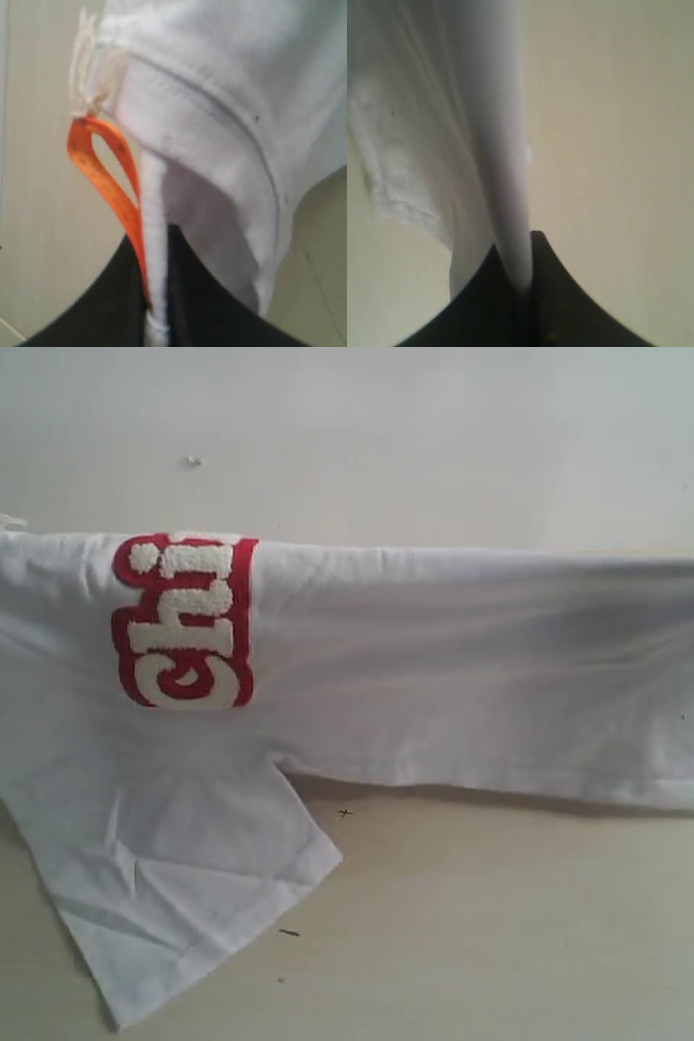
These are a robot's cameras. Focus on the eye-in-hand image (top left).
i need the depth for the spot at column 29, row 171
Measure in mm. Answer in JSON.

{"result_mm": 445}

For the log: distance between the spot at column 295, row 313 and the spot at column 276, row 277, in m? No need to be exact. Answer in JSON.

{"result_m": 0.04}

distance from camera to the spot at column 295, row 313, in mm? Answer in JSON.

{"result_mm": 322}

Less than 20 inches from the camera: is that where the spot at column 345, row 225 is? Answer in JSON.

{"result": true}

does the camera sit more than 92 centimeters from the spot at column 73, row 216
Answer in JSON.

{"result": false}

